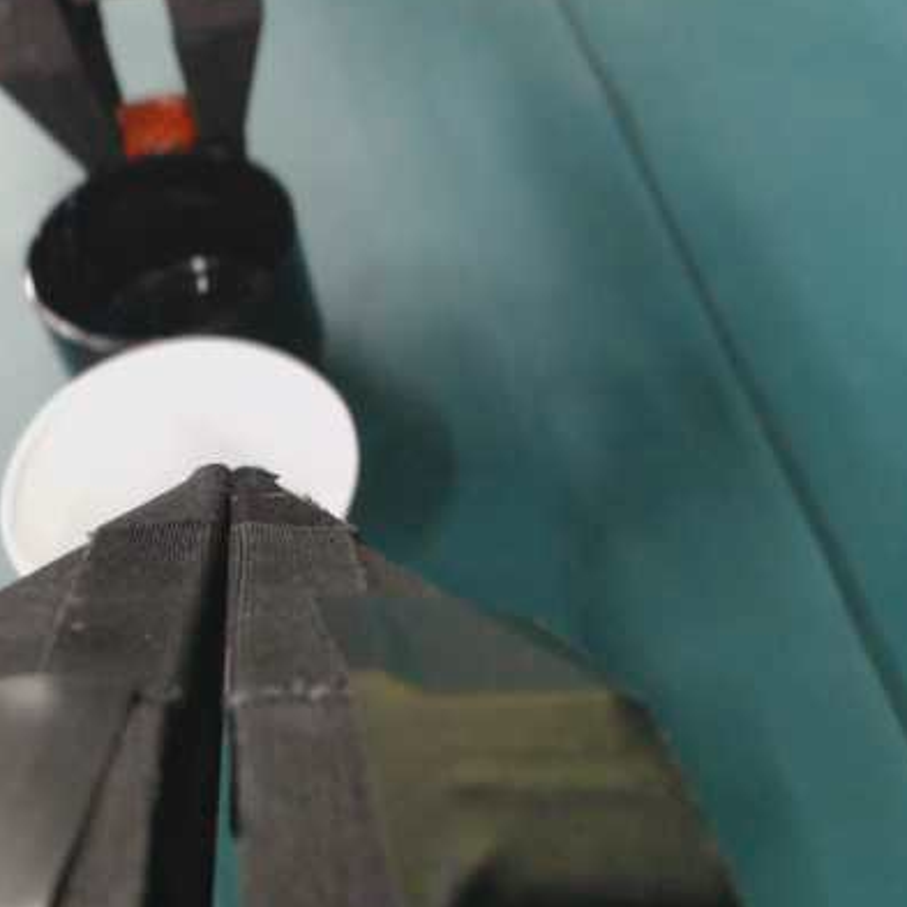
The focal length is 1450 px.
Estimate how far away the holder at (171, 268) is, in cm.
39.3
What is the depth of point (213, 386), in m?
0.347
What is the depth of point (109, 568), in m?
0.091
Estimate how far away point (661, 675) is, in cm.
35.3
